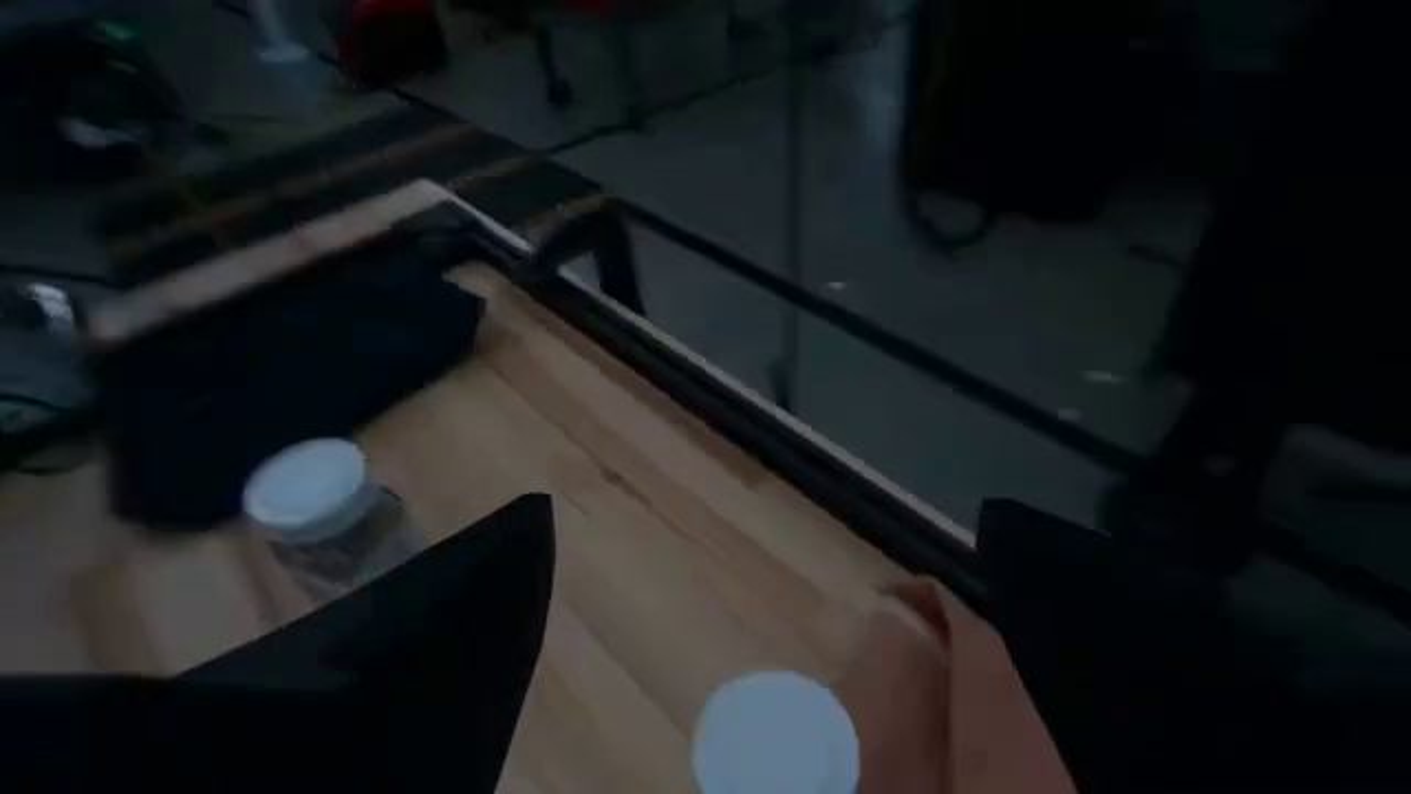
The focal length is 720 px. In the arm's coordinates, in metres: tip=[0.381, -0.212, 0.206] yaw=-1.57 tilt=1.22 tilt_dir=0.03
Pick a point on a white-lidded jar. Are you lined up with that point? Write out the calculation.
White-lidded jar: pixel (331, 519)
Where the gripper would land, going straight down: below the image
Offset right in the image ≈ -0.166 m
Offset up in the image ≈ 0.106 m
Image right, in the arm's axes = (cos(yaw), sin(yaw)) = (cos(-1.57), sin(-1.57)) = (0.001, -1.000)
Image up, in the arm's axes = (-sin(yaw), cos(yaw)) = (1.000, 0.001)
Move = offset right × image right + offset up × image up = -0.166 × (0.001, -1.000) + 0.106 × (1.000, 0.001) = (0.106, 0.166) m
New position = tip + move = (0.381, -0.212) + (0.106, 0.166) = (0.487, -0.046) m
Distance to move = √(0.106² + 0.166²) = 0.197 m
Lined up (within 0.02 m)? 0.197 ≥ 0.02, so no
